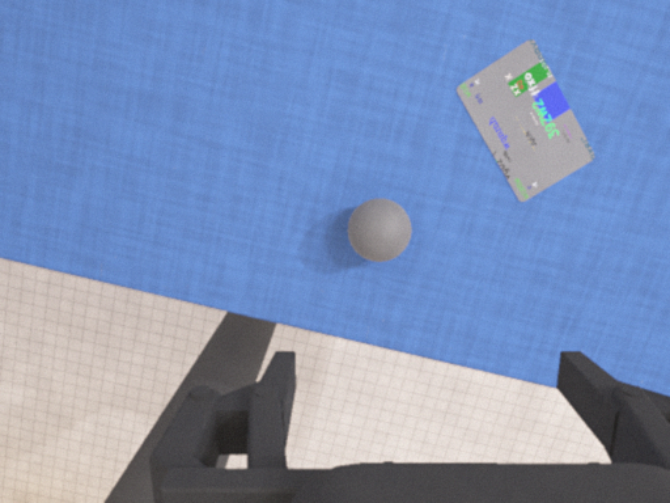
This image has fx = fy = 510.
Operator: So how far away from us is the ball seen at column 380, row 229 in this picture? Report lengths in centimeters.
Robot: 29.8 cm
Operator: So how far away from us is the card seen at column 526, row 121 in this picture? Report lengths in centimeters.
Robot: 31.8 cm
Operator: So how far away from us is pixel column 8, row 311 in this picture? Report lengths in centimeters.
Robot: 115.6 cm
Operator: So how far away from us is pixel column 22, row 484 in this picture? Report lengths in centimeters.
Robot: 126.7 cm
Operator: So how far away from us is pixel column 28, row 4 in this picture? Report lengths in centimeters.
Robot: 31.0 cm
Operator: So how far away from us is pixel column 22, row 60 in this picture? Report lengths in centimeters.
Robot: 31.8 cm
